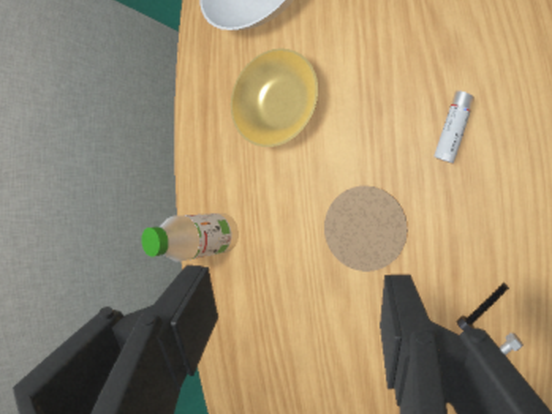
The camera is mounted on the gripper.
**Question:** How far would I have to move to get from the battery @ (454, 127) to the bottle @ (192, 236) in a straight line?
**Answer:** 29 cm

**Question:** How far apart, point to point, are pixel (60, 108) and pixel (359, 272)?
**Answer:** 66 cm

**Question:** Pick the farther one: pixel (198, 395) or the bolt @ (481, 308).
**Answer:** pixel (198, 395)

**Question:** dist pixel (220, 218) to the bowl @ (274, 97)?
**Answer:** 16 cm

**Question:** Which one is more in the foreground, the coaster @ (366, 228) or the battery @ (454, 127)?
**Answer:** the battery

**Question:** distance pixel (102, 302) and the bolt @ (481, 308)
**Answer:** 72 cm

**Question:** How far is pixel (133, 289) away from the coaster @ (366, 228)?
**Answer:** 63 cm

